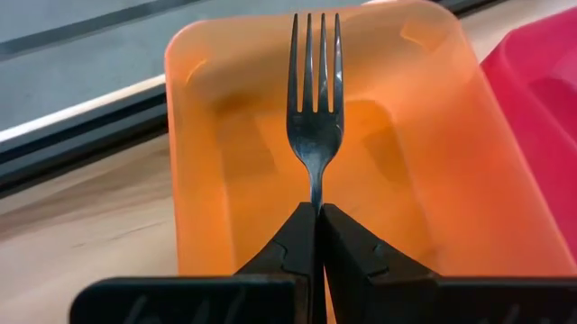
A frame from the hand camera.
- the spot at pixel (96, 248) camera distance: 14.9 cm
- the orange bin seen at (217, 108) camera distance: 16.2 cm
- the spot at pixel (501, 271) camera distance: 12.0 cm
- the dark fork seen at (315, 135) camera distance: 10.6 cm
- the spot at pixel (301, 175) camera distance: 16.8 cm
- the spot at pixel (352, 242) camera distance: 7.4 cm
